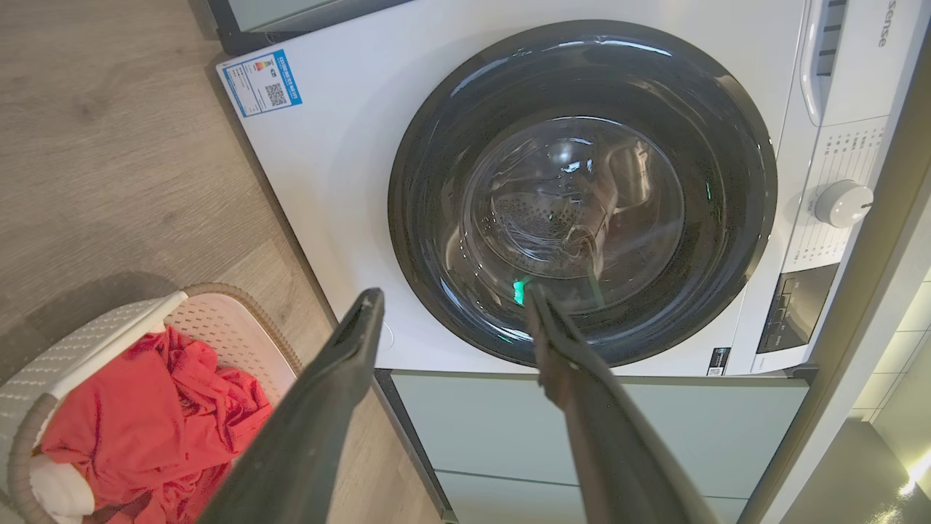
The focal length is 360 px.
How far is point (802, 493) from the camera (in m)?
0.802
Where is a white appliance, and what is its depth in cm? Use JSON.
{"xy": [328, 92], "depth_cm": 46.7}
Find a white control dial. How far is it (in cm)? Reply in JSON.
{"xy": [845, 201], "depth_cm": 41.6}
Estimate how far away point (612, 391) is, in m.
0.070
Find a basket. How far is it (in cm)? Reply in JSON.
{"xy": [214, 314], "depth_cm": 39.2}
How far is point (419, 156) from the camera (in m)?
0.454
